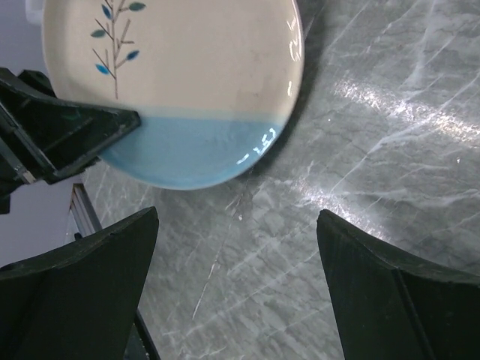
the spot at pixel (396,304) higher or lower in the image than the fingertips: Lower
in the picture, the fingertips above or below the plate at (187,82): Below
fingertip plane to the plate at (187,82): 5.0 in
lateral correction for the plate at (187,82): Left
